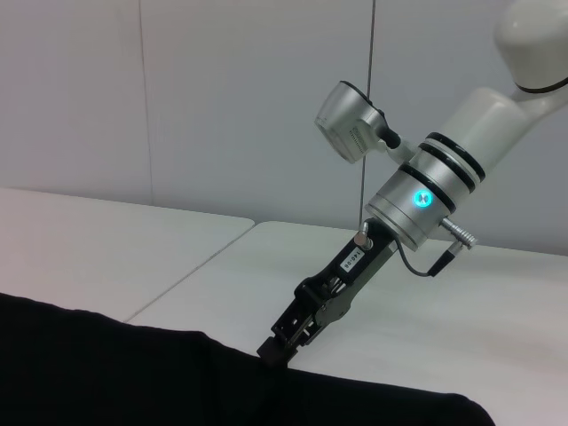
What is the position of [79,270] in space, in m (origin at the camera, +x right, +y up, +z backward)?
(-0.247, -0.068, -0.677)

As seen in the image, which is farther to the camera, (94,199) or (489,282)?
(94,199)

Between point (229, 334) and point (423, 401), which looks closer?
point (423, 401)

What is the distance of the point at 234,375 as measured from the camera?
450 millimetres

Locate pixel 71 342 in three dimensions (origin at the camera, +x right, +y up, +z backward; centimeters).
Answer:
(-19.1, -11.7, -50.5)

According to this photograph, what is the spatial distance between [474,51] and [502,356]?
0.422m

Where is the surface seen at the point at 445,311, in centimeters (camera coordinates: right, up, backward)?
(18.0, -10.3, -58.8)

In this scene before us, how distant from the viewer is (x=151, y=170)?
93.7 cm

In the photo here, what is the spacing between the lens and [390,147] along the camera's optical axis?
18.56 inches

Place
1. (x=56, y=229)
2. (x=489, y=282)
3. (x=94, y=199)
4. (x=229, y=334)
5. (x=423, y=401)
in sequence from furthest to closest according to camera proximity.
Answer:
(x=94, y=199)
(x=56, y=229)
(x=489, y=282)
(x=229, y=334)
(x=423, y=401)

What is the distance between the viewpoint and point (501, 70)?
2.388 feet

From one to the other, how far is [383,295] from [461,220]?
248 mm

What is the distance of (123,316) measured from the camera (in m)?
0.568

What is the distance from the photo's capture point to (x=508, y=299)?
61.5cm

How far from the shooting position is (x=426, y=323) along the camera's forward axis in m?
0.561

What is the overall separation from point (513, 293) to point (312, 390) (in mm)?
320

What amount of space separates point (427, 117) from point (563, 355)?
38.5 centimetres

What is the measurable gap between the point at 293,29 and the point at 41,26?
435mm

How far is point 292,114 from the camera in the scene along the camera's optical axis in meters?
0.832

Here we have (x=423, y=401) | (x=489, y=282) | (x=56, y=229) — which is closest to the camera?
(x=423, y=401)

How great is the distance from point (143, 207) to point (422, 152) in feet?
1.959

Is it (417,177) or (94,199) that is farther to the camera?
(94,199)

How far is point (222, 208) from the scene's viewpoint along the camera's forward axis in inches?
36.22
